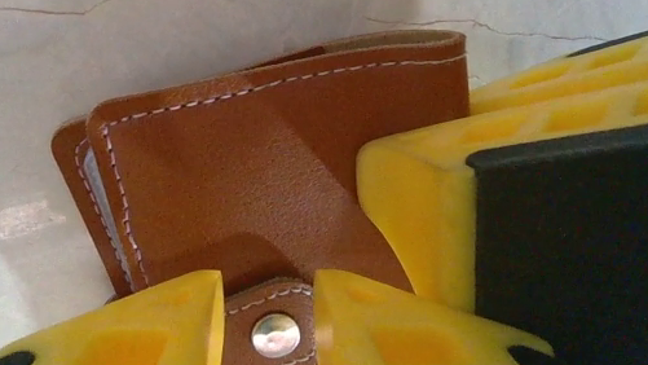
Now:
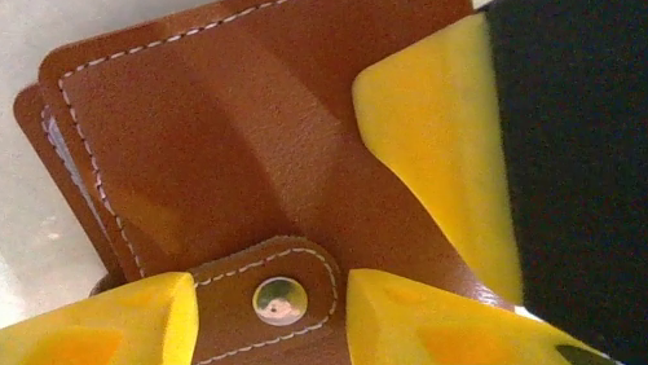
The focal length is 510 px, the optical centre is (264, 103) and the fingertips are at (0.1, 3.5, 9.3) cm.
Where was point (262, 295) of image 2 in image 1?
[260, 330]
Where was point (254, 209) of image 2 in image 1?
[261, 253]
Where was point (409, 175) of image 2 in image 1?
[393, 238]
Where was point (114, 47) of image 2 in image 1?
[156, 104]
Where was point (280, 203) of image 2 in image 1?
[283, 249]
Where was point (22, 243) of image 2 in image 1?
[34, 267]
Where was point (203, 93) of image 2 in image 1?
[228, 150]
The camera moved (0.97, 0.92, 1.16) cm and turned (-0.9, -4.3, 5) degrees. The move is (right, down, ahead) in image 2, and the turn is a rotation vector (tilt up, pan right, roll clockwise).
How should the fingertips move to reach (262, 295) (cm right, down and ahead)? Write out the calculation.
In image 1: (260, 330)
Lens distortion: small
With the camera's turn undone = (260, 330) rotated by (0.9, 4.3, -5) degrees = (318, 319)
Shift in x = 318 - 262 = 56 px
Pixels from centre = 318 - 264 = 54 px
Depth = (focal length × move right - pixels from centre × move ahead) / shift = (510 × 0.97 - 54 × 1.16) / 56 = (494.7 - 62.64) / 56 = 432.06 / 56 = 7.7 cm
Right of the camera = (x - centre x) × depth / focal length = (262 - 264) × 7.7 / 510 = 0.0 cm
Down from the camera = (y - centre y) × depth / focal length = (295 - 103) × 7.7 / 510 = 2.9 cm
From the fingertips = (right, down, depth) - fingertips = (0.0, 2.9, 7.7) - (0.1, 3.5, 9.3) = (-0.1, -0.6, -1.6) cm
Between the fingers? maybe
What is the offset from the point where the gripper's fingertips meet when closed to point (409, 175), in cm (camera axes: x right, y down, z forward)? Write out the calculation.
In image 1: (393, 238)
Lens distortion: small
With the camera's turn undone = (393, 238) rotated by (0.9, 4.3, -5) degrees = (445, 219)
Shift in y = 219 - 175 = 44 px
Pixels from centre = 219 - 103 = 116 px
Depth = (focal length × move down - pixels from centre × move ahead) / shift = (510 × 0.92 - 116 × 1.16) / 44 = (469.2 - 134.56) / 44 = 334.64 / 44 = 7.6 cm
Right of the camera = (x - centre x) × depth / focal length = (409 - 264) × 7.6 / 510 = 2.2 cm
Down from the camera = (y - centre y) × depth / focal length = (175 - 103) × 7.6 / 510 = 1.1 cm
From the fingertips = (right, down, depth) - fingertips = (2.2, 1.1, 7.6) - (0.1, 3.5, 9.3) = (2.1, -2.4, -1.7) cm
Between the fingers? no
